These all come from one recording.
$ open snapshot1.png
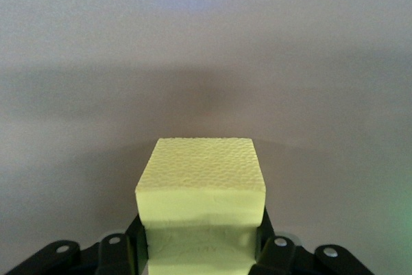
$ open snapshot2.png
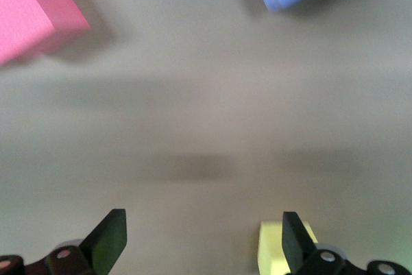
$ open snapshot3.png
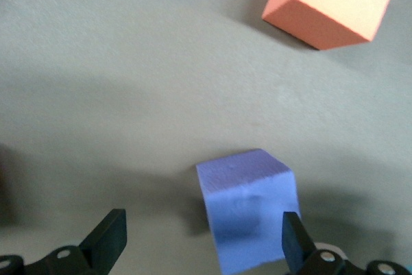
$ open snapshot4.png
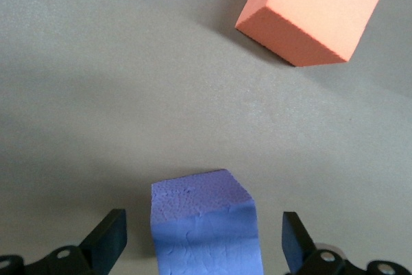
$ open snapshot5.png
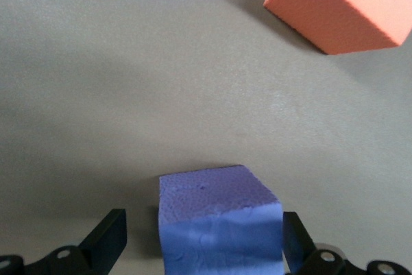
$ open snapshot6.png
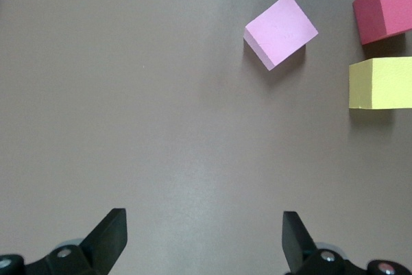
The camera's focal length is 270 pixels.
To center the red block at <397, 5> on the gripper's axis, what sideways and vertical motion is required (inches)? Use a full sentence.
Aiming the tool tip at the red block at <397, 5> without moving forward requires 8.3 inches right and 7.3 inches up.
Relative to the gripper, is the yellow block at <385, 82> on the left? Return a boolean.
False
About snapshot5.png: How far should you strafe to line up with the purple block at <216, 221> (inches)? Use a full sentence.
The lateral offset of the purple block at <216, 221> from the gripper fingertips is 0.3 inches right.
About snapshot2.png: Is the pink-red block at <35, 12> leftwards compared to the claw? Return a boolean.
True
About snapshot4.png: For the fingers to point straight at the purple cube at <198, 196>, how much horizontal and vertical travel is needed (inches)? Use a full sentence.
Aligning the claw with the purple cube at <198, 196> in the gripper's frame takes 0.1 inches left and 0.8 inches up.
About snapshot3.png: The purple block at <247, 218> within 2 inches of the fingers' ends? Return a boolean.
True
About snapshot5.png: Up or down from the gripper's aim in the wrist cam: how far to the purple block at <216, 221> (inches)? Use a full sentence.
In the eye-in-hand camera, the up/down gap between the gripper's aim and the purple block at <216, 221> is 0.9 inches up.
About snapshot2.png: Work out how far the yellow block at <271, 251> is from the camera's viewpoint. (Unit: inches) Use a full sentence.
The camera sees the yellow block at <271, 251> at a depth of 11.2 inches.
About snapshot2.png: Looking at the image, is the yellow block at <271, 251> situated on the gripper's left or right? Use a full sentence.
The side of the gripper that the yellow block at <271, 251> is on is the right.
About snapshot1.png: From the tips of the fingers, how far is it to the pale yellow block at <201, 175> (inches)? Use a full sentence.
The pale yellow block at <201, 175> sits 2.2 inches from the gripper's fingertips.
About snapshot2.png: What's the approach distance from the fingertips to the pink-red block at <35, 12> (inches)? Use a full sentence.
The forward distance from the fingertips along the gripper's pointing direction to the pink-red block at <35, 12> is 1.6 inches.
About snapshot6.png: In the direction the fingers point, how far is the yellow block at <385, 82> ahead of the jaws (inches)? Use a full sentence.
The yellow block at <385, 82> lies ahead of the gripper tips, along the gripper axis, by 6.0 inches.
